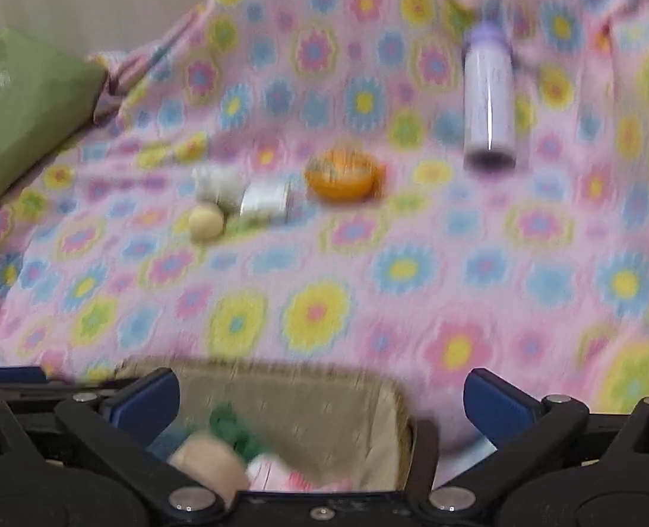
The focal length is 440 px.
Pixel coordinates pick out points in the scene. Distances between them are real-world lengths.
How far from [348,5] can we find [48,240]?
1.685ft

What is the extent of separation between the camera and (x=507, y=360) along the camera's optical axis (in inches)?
11.30

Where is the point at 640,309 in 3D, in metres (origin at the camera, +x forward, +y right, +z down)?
(0.278, 0.243, 0.035)

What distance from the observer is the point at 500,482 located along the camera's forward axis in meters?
0.059

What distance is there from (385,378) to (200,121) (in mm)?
498

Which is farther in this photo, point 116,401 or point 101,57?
point 101,57

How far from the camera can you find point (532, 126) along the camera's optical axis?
49.0 cm

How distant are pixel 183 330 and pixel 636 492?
356 mm

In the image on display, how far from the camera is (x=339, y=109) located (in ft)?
1.877

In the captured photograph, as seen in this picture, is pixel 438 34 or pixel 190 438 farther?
pixel 438 34

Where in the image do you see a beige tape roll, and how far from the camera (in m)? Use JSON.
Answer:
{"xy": [207, 463], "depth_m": 0.232}

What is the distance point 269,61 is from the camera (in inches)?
22.87

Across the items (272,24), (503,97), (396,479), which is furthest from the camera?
(272,24)

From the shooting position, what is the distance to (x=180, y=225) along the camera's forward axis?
511 millimetres

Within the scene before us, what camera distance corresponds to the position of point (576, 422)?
0.075 m

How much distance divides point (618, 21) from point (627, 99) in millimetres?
131

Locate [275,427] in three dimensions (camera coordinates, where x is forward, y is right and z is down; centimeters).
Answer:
(32.6, -3.8, 12.6)

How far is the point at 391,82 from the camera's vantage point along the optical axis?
53.9cm
